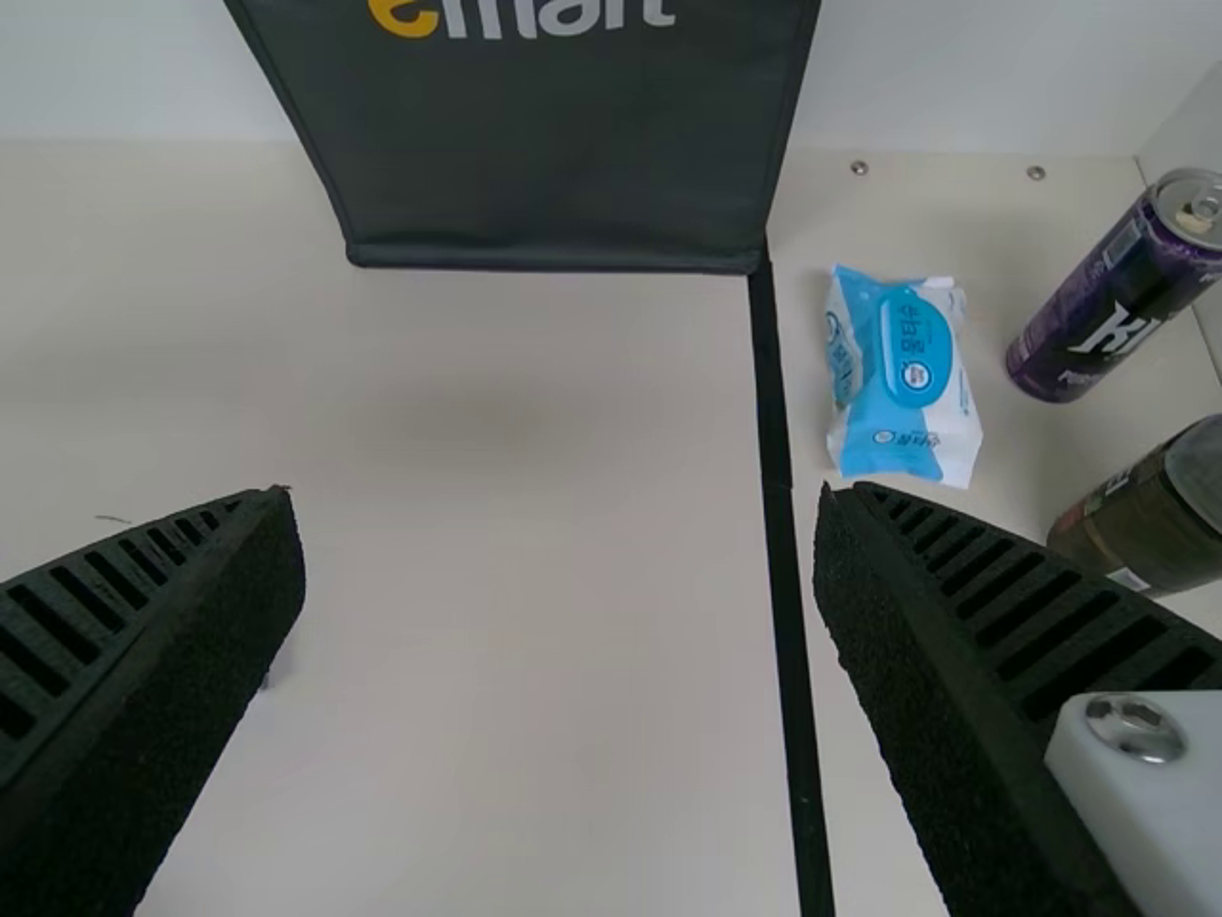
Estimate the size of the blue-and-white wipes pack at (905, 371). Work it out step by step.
Actual size ≈ 12.3 cm
Endpoints: (905, 281), (905, 472)
Size in pixels = 472 - 281 = 191 px
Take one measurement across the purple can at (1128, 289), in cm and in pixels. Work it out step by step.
Actual size ≈ 5.5 cm
Endpoints: (1090, 254), (1165, 322)
Size in pixels = sqrt((1165 - 1090)^2 + (322 - 254)^2) = 101 px
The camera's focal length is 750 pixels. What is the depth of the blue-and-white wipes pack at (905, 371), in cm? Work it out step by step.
Distance from the camera = focal length * actual size / size in pixels = 750 * 12.3 / 191 = 48.3 cm
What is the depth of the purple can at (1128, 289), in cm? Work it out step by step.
Distance from the camera = focal length * actual size / size in pixels = 750 * 5.5 / 101 = 40.8 cm
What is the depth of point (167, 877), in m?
0.378
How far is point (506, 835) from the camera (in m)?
0.388
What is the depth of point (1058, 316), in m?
0.454
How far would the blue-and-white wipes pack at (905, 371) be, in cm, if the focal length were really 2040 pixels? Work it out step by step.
Distance from the camera = focal length * actual size / size in pixels = 2040 * 12.3 / 191 = 131.4 cm
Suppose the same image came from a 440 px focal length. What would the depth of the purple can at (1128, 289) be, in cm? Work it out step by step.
Distance from the camera = focal length * actual size / size in pixels = 440 * 5.5 / 101 = 24.0 cm
